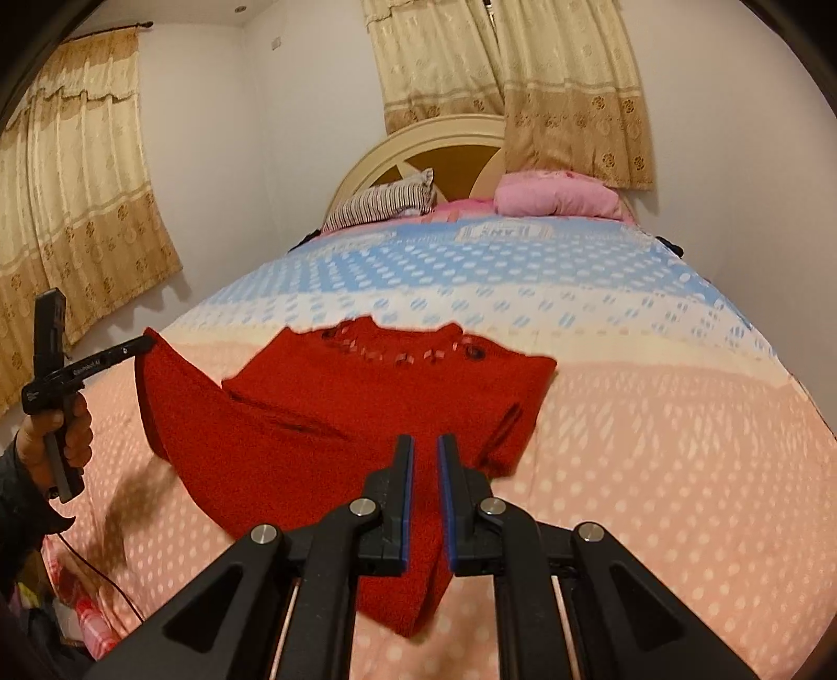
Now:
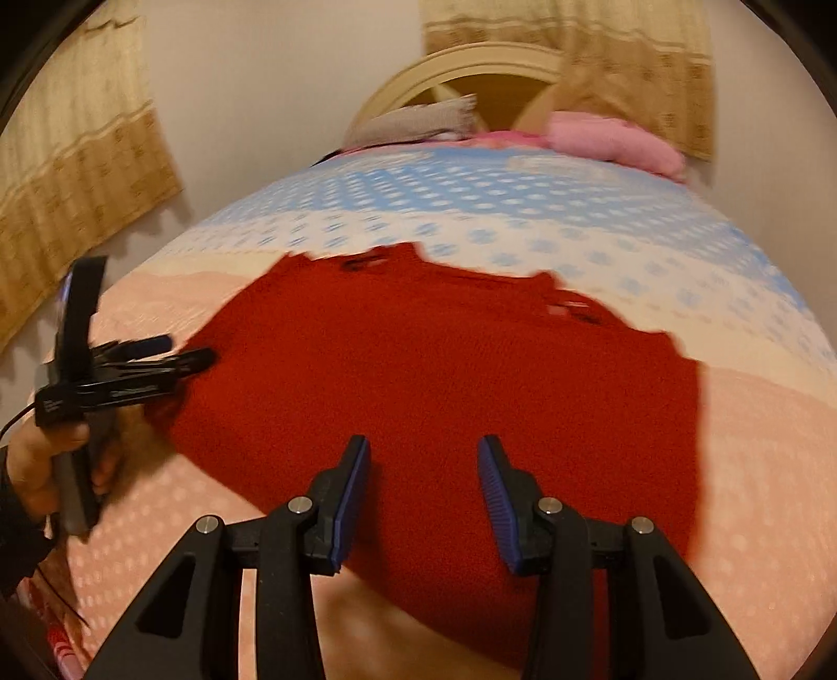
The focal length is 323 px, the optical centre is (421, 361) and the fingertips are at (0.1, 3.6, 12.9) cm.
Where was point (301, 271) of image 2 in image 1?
[294, 341]
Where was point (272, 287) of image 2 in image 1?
[276, 354]
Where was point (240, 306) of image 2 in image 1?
[254, 368]
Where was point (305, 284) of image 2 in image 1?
[298, 351]
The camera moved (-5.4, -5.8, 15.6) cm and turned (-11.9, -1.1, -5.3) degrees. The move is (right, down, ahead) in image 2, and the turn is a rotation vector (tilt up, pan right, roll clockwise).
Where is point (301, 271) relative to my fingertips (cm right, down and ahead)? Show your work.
Match in image 1: (294, 341)
Lens distortion: too large to triangulate
Estimated depth ≈ 30.2 cm
Right of the camera ≈ -12.2 cm
Down from the camera ≈ -9.1 cm
From the fingertips = (right, down, depth) - fingertips = (-12.2, -9.1, 30.2) - (0.1, 3.6, 12.9) = (-12.3, -12.7, 17.3) cm
Would the fingertips close on that exact spot? no
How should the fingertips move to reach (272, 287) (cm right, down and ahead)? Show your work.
Match in image 1: (276, 354)
Lens distortion: too large to triangulate
Estimated depth ≈ 28.0 cm
Right of the camera ≈ -14.2 cm
Down from the camera ≈ -7.0 cm
From the fingertips = (right, down, depth) - fingertips = (-14.2, -7.0, 28.0) - (0.1, 3.6, 12.9) = (-14.3, -10.6, 15.1) cm
Would the fingertips close on that exact spot? no
